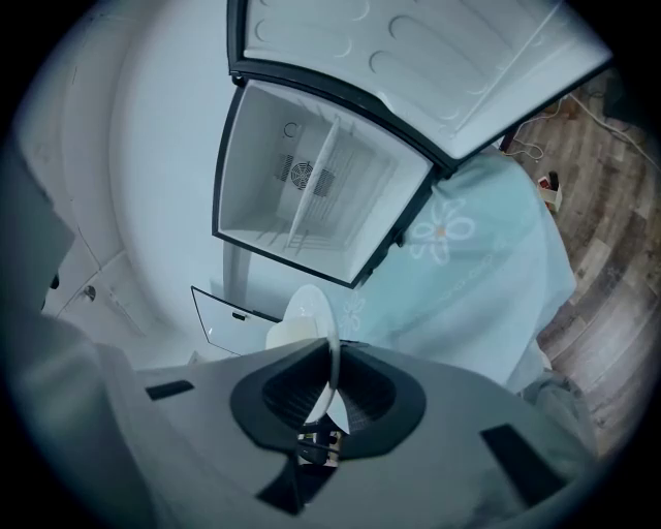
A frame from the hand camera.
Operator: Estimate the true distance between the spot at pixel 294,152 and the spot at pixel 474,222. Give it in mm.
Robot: 503 mm
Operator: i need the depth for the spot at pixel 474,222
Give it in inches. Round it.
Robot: 7 in
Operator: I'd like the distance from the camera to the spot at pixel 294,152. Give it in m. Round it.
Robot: 0.43 m
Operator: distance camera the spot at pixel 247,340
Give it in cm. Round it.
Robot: 144 cm
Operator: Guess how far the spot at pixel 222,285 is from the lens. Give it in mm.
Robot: 1196 mm
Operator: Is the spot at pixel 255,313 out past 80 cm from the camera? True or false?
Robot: true
